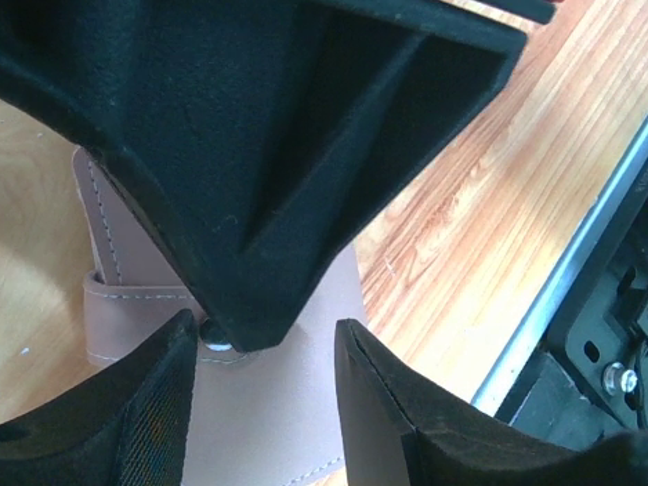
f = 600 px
1. Not the pixel distance, the real one: how far is the spot at 340,461 from the spot at 4,399 (millimetres)? Leave out the unit.
94
2. What depth would a depth sensor at the camera report for the spot at 340,461 (millimetres)? Leave out the unit.
172
3. How far away does the spot at 105,118 sit from the point where this was shot (millimetres)? Leave out the unit.
60
4. Which is nearest the camera out of the spot at 101,337 and the spot at 444,14?
spot at 444,14
